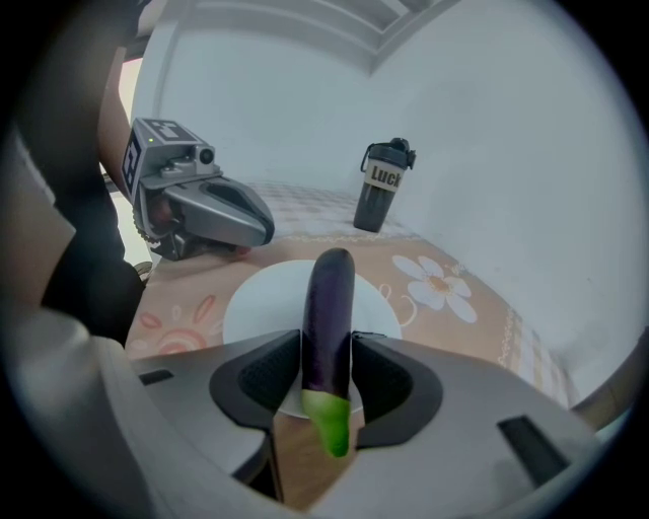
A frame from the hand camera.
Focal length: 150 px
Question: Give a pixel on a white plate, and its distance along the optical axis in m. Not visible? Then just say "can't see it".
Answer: x=254, y=300, 0.127 metres

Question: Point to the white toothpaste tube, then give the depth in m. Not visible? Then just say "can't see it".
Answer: can't see it

